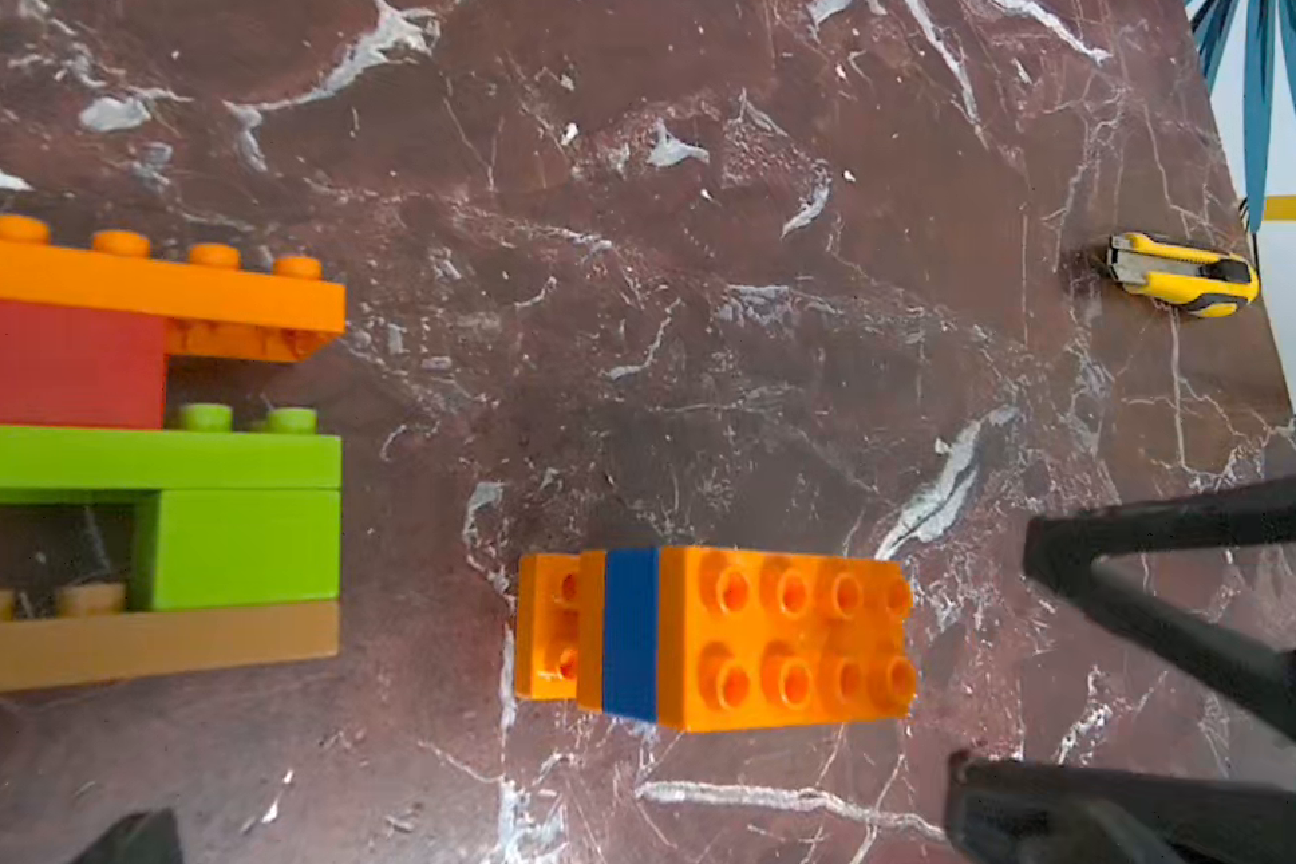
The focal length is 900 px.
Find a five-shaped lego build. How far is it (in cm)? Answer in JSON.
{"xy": [684, 636], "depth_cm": 17.0}
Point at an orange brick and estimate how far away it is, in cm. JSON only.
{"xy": [774, 631], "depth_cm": 18.2}
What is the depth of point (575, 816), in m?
0.223
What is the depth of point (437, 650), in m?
0.212
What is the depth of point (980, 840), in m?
0.153
